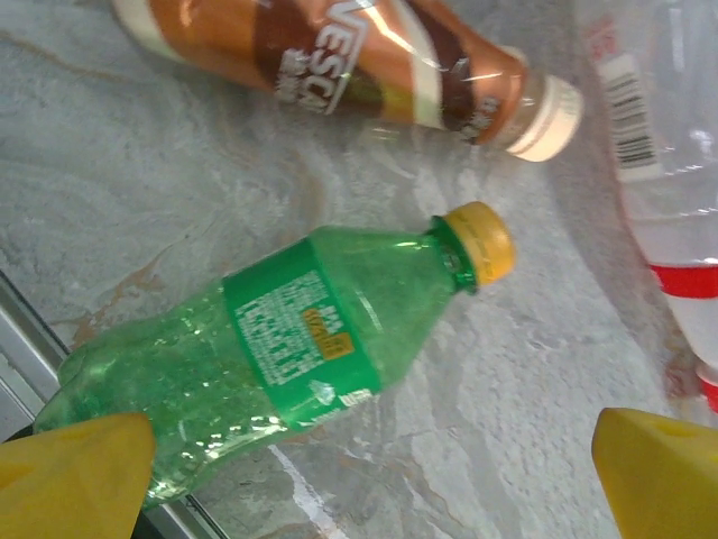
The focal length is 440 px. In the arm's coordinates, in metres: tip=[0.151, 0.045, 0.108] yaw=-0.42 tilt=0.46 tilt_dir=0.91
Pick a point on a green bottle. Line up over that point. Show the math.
Green bottle: at (281, 349)
Spot straight below the gripper: (355, 388)
Gap right in the picture ≈ -0.022 m
Gap up in the picture ≈ 0.012 m
Picture right, in the arm's axes = (cos(yaw), sin(yaw)) = (cos(-0.42), sin(-0.42)) = (0.913, -0.408)
Picture up, in the arm's axes = (-sin(yaw), cos(yaw)) = (0.408, 0.913)
Move = gap right · picture right + gap up · picture up = -0.022 · (0.913, -0.408) + 0.012 · (0.408, 0.913) = (-0.015, 0.020) m
New position = tip + move = (0.151, 0.045) + (-0.015, 0.020) = (0.136, 0.065) m
Length of the move = √((-0.015)² + 0.020²) = 0.025 m
Lined up to begin with (within 0.02 m)? 0.025 ≥ 0.02, so no
